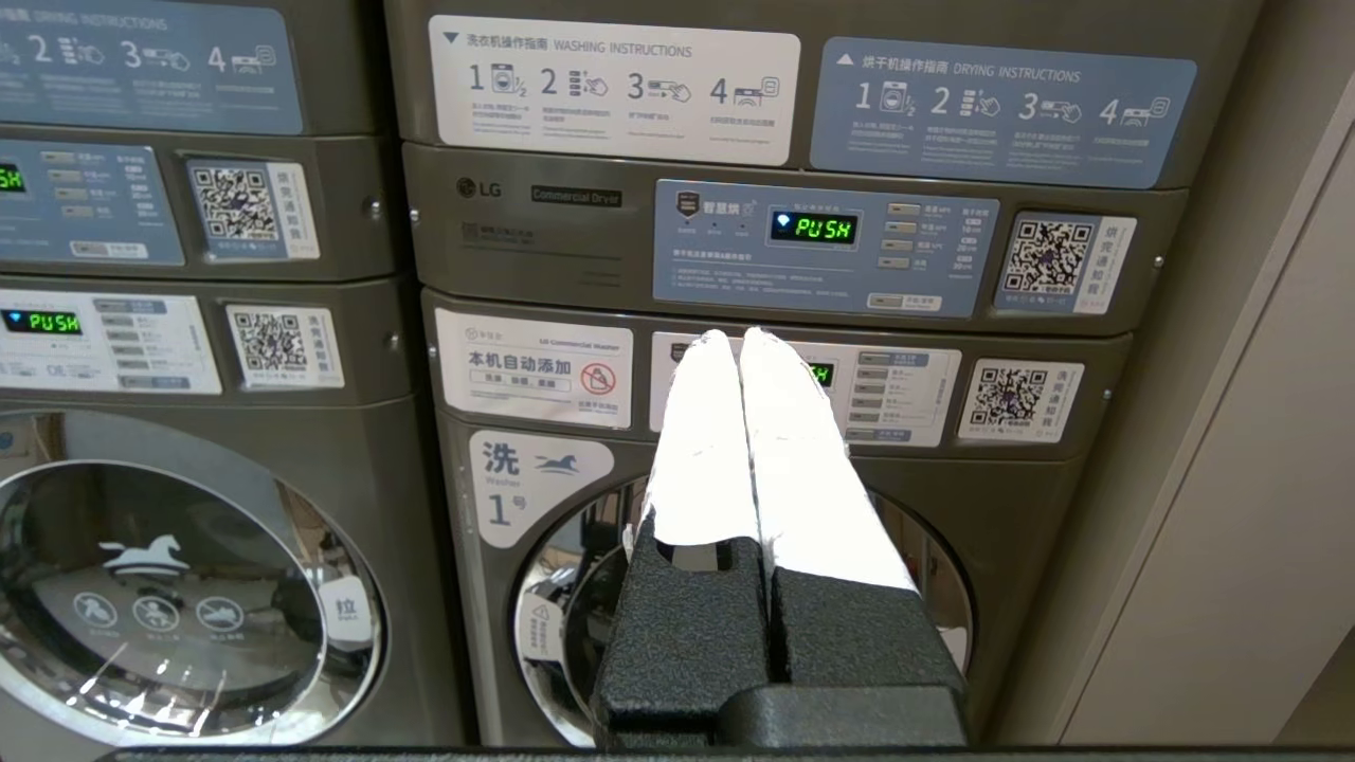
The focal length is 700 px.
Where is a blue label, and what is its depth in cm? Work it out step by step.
Location: (967, 112)
Endpoints: (817, 102), (1176, 126)
Size in the image = sqrt((1176 - 817)^2 + (126 - 102)^2) = 360 px
True size ≈ 28.4 cm
Distance = focal length * true size / size in the image = 700 * 28.4 / 360 = 55.2 cm
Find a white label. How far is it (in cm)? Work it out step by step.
Location: (547, 86)
Endpoints: (433, 78), (794, 100)
Size in the image = sqrt((794 - 433)^2 + (100 - 78)^2) = 362 px
True size ≈ 28.2 cm
Distance = focal length * true size / size in the image = 700 * 28.2 / 362 = 54.5 cm
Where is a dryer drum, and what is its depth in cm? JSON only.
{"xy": [576, 564], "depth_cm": 76.0}
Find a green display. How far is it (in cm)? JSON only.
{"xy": [54, 321], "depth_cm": 64.7}
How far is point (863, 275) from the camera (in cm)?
58.7
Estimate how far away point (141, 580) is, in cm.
81.9
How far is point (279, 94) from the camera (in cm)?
56.6
